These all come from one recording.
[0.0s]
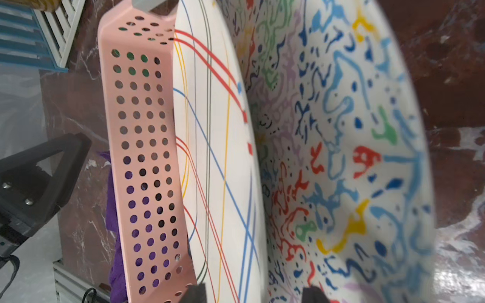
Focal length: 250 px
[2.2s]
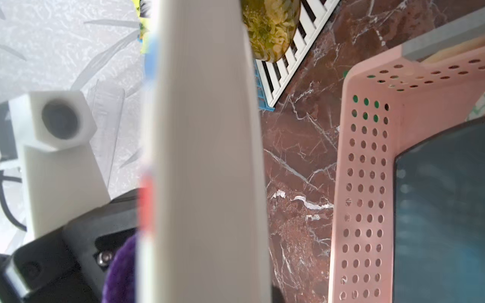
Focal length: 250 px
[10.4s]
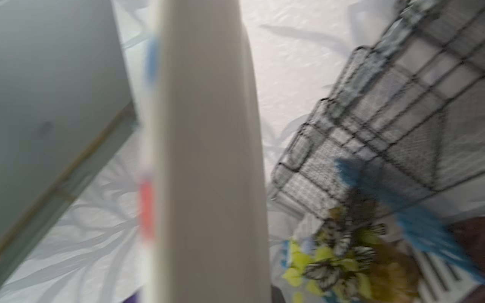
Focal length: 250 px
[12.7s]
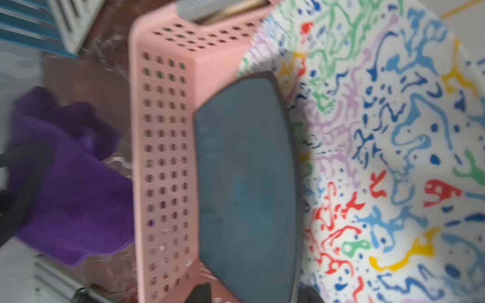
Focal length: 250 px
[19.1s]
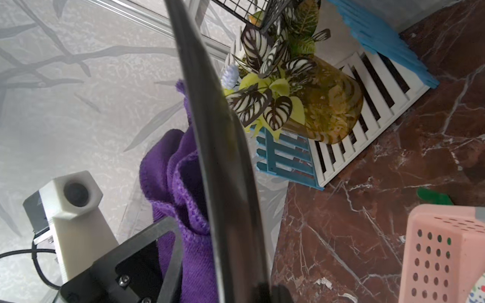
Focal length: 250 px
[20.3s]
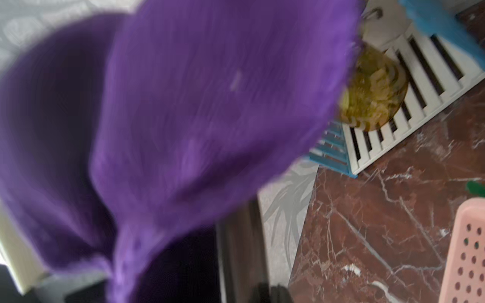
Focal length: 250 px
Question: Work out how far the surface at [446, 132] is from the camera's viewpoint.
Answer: Its depth is about 15.4 in.

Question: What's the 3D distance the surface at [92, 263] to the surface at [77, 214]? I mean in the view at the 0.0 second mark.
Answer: About 3.9 in, straight-line.

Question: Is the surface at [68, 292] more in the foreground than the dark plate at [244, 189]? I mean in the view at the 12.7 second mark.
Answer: no

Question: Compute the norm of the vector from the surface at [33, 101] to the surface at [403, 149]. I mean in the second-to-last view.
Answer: It comes to 30.8 in.

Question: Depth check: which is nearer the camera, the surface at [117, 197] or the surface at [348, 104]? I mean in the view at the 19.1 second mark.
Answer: The surface at [348, 104].

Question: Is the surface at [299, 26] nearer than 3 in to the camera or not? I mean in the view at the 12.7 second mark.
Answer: no

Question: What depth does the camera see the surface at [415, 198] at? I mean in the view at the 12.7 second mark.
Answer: The depth is 4.3 in.

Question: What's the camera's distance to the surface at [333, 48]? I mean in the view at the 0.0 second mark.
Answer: 3.7 in from the camera.

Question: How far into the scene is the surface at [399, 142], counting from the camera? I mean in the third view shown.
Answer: Estimated at 21.1 in.

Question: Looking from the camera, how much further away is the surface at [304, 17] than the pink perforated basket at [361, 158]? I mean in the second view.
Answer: 7.5 in, approximately.

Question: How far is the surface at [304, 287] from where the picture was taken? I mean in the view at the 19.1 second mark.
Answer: Somewhere near 21.4 in.

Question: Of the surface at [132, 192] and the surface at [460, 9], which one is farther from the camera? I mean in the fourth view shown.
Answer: My answer is the surface at [132, 192].

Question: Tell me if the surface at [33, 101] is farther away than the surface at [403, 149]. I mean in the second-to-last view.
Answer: yes

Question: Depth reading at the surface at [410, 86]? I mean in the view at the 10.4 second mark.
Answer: It's roughly 17.1 in from the lens.

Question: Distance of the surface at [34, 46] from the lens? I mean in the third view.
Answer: Approximately 62.0 in.

